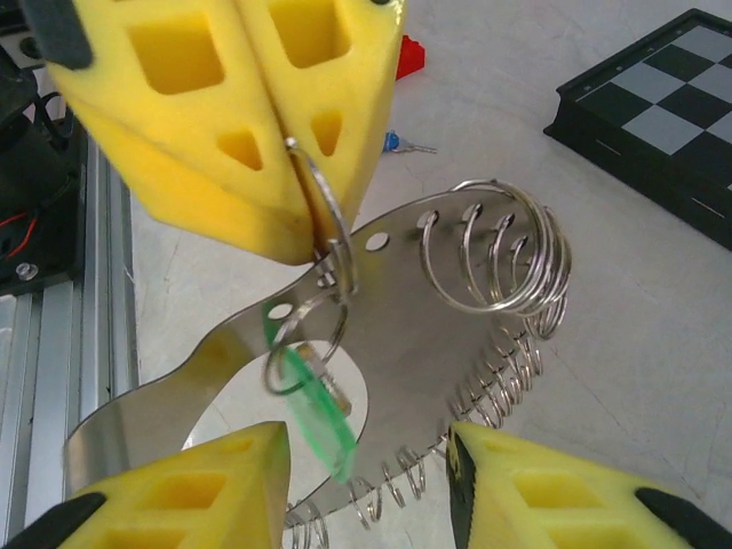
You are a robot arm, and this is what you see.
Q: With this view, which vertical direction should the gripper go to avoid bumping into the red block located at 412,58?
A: down
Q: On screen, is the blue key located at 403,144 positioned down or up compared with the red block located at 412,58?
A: down
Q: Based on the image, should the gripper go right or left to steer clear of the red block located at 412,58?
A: left
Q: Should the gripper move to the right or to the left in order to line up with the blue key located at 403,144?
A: right
